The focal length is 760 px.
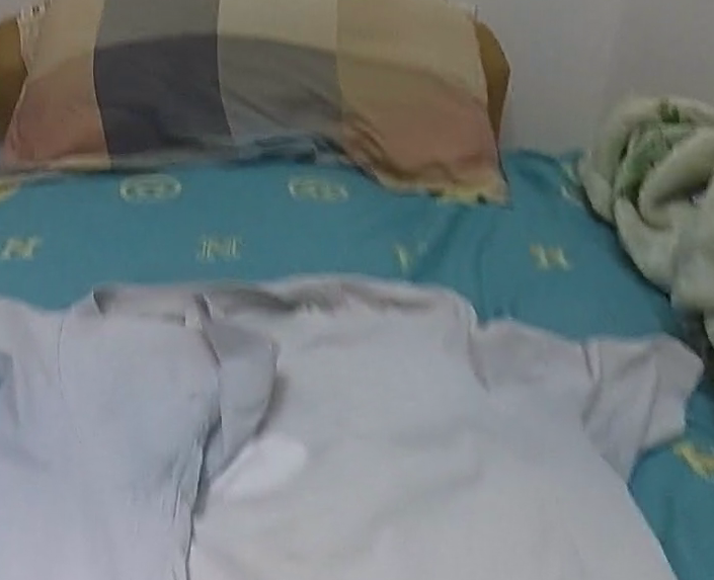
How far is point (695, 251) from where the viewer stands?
64.7cm

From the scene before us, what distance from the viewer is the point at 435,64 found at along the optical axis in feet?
3.65

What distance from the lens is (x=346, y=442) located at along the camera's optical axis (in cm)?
47.6

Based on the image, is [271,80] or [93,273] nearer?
[93,273]

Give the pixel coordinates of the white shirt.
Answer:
(387, 539)

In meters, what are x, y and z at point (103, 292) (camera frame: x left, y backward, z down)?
(0.209, -0.612, -0.004)

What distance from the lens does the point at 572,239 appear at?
0.90 metres

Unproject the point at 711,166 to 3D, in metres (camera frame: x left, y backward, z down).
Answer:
(-0.392, -0.788, -0.157)

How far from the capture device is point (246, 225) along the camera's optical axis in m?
0.80

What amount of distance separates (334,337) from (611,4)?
42.79 inches

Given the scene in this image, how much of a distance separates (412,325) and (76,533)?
32.4 centimetres

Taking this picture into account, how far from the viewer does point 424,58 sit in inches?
43.70

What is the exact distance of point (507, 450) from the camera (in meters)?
0.49

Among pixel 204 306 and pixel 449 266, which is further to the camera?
pixel 449 266

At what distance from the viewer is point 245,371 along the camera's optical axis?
48.5 centimetres

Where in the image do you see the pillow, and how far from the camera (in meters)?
(250, 73), 1.018 meters

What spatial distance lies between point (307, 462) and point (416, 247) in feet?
1.28

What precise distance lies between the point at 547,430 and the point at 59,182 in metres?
0.66

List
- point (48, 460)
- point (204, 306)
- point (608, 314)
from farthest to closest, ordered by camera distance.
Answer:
1. point (608, 314)
2. point (204, 306)
3. point (48, 460)
